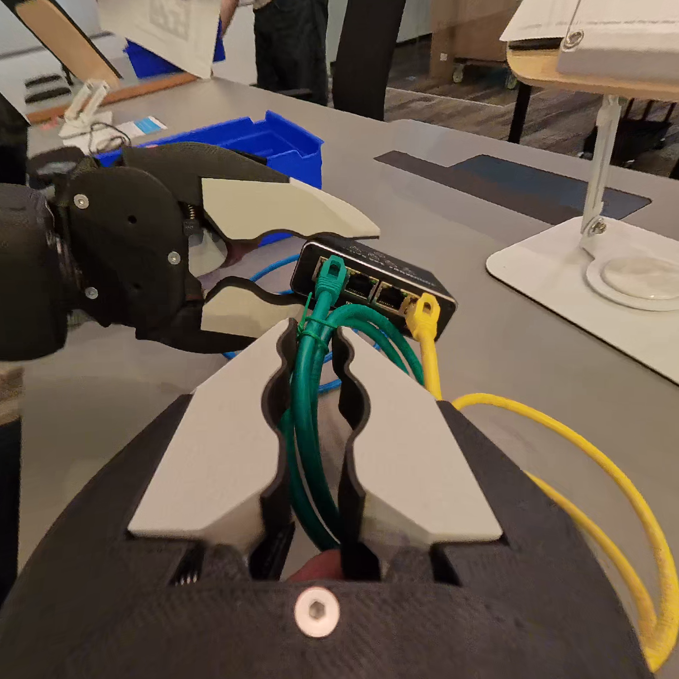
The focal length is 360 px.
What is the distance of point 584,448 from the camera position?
21.8 cm

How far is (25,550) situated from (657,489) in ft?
1.299

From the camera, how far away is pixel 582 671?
0.044 meters

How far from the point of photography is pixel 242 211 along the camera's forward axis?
17.4 cm

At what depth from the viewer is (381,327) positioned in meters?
0.173

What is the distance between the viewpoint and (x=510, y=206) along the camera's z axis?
0.489 meters

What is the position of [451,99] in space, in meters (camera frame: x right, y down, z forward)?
(0.941, -2.058, 3.388)

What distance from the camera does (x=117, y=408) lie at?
0.301 meters

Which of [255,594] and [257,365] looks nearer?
[255,594]

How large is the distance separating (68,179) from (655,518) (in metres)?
0.342

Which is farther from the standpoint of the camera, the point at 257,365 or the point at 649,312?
the point at 649,312

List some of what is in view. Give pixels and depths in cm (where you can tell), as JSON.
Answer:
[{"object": "grey worktop", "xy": [540, 351], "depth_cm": 30.8}, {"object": "yellow cord", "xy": [427, 327]}, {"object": "blue cord", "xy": [271, 266]}, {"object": "blue bin", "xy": [257, 140], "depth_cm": 57.5}, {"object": "small black switch", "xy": [375, 271], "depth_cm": 18.1}, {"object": "green cord", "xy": [307, 398]}]

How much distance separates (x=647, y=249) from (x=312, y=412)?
418 mm

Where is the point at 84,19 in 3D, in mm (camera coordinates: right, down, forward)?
(-2541, -3141, 3649)

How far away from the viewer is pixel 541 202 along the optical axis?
1.605 ft

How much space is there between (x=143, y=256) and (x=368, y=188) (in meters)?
0.473

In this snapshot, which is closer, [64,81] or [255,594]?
[255,594]

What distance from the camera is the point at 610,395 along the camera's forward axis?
0.271 metres
